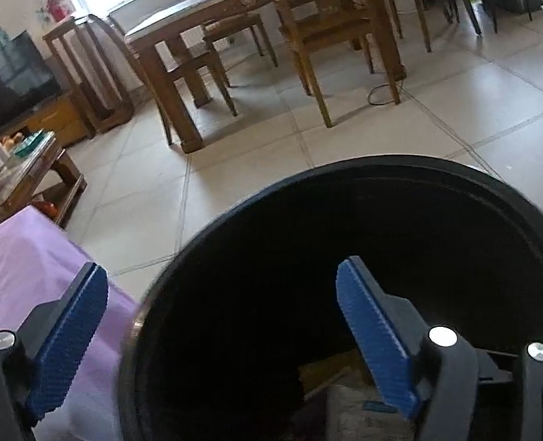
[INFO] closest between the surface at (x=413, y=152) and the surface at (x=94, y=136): The surface at (x=413, y=152).
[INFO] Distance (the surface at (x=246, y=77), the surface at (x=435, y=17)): 1.69 metres.
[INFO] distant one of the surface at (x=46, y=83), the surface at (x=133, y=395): The surface at (x=46, y=83).
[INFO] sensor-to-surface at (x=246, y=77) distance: 2.80 metres.
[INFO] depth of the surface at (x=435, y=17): 2.47 metres.
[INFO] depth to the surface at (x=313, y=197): 0.29 metres.
